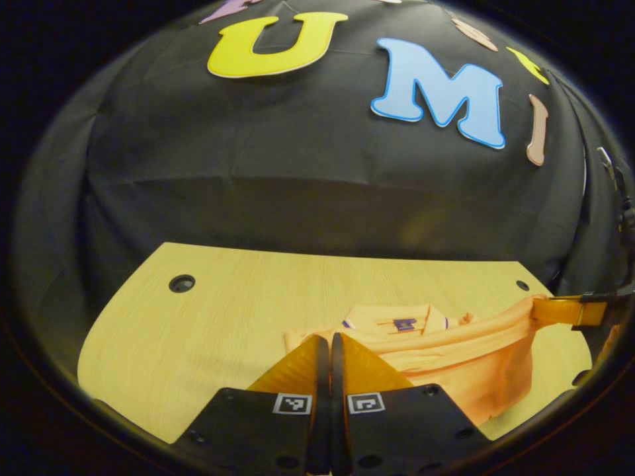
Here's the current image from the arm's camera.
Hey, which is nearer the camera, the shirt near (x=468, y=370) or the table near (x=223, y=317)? the shirt
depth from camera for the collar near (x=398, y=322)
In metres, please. ~0.311 m
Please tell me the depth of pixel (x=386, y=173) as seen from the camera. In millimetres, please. ~415 mm
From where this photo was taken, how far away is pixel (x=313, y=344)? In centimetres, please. ~12.1 cm
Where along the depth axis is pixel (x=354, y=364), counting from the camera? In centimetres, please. ~9.6 cm
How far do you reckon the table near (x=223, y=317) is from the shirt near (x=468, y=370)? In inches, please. ~15.9 in
